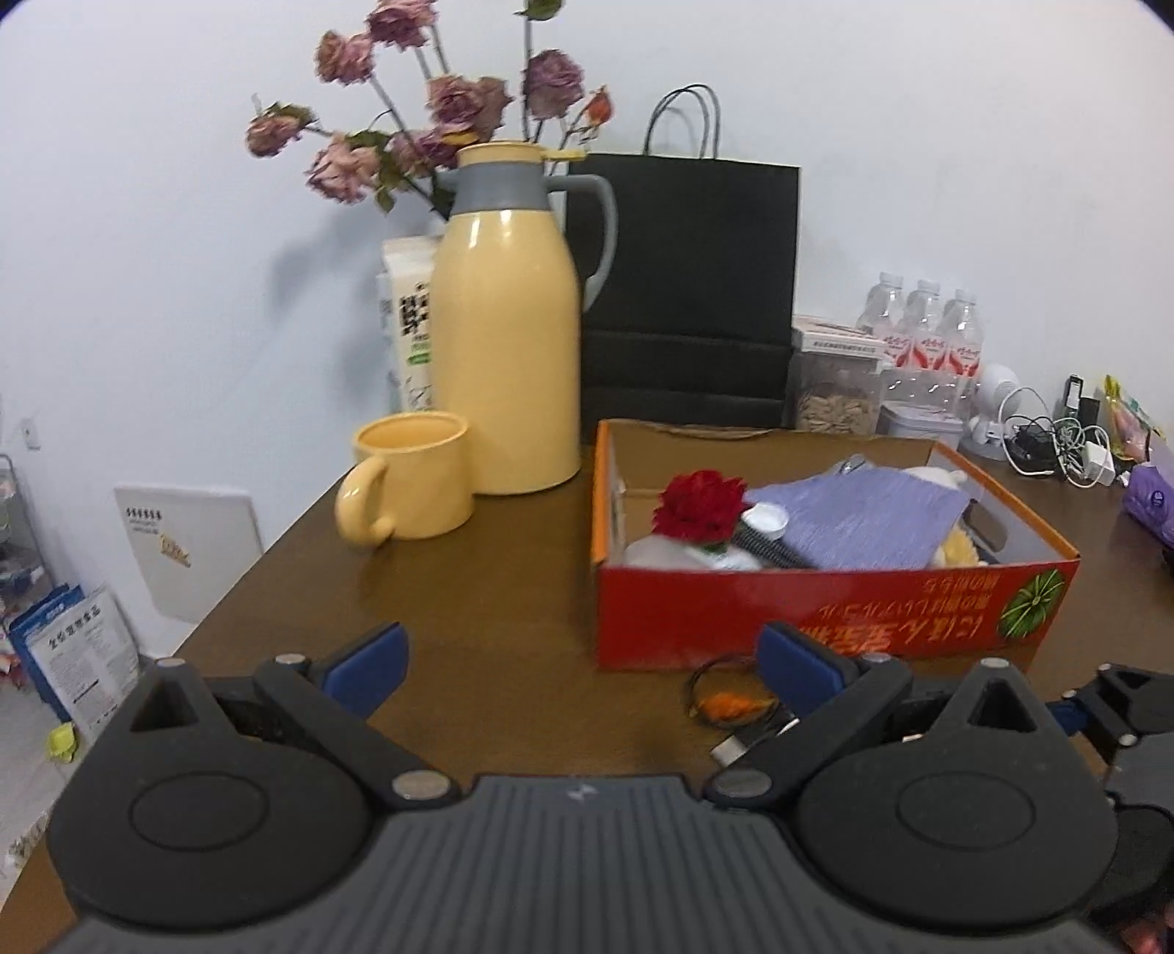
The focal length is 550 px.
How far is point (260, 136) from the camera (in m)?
0.427
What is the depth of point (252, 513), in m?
0.844
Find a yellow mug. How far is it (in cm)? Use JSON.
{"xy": [409, 485], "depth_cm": 40.0}
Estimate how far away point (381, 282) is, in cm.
52.4
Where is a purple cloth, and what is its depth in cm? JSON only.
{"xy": [870, 518], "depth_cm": 31.0}
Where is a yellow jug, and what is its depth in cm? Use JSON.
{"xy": [503, 299], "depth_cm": 42.6}
